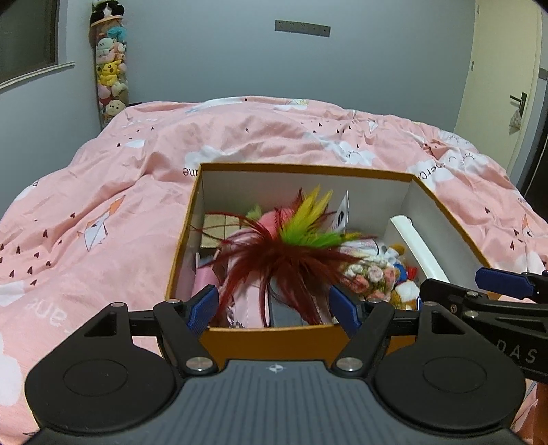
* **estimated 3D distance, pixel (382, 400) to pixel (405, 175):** 34.2 centimeters
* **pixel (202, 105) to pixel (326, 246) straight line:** 94.2 centimeters
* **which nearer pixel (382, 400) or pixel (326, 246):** Pixel (382, 400)
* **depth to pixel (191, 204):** 23.6 centimeters
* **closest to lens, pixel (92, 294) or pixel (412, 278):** Pixel (92, 294)
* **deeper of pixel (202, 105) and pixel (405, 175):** Pixel (202, 105)
